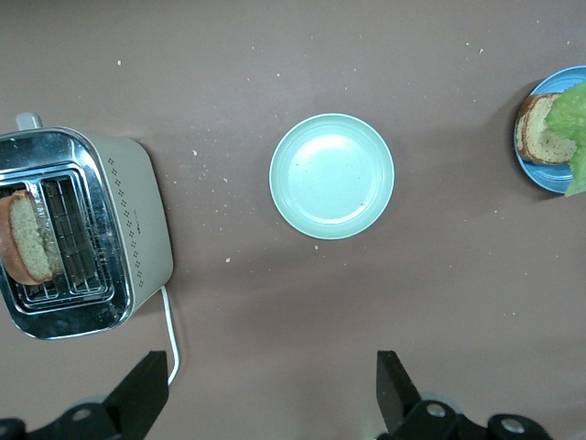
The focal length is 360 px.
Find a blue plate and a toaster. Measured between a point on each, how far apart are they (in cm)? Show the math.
Blue plate: pixel (332, 170), depth ≈ 58.3 cm
Toaster: pixel (90, 182), depth ≈ 40.3 cm
Gap across the image ≈ 29.9 cm
Depth gap = 58.3 - 40.3 = 18.0 cm
Total distance = √(gap across the image² + depth gap²) = √(29.9² + 18.0²) = 34.9 cm
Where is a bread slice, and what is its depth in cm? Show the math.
Location: (540, 146)
Edges: (539, 95), (549, 163)
Size in pixels = √((549 - 539)² + (163 - 95)²) = 69 px
Actual size ≈ 10.7 cm
Depth = focal length · actual size / size in pixels = 360 · 10.7 / 69 = 55.8 cm
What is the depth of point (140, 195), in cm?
49.7
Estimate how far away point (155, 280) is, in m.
0.52
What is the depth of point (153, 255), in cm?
50.8
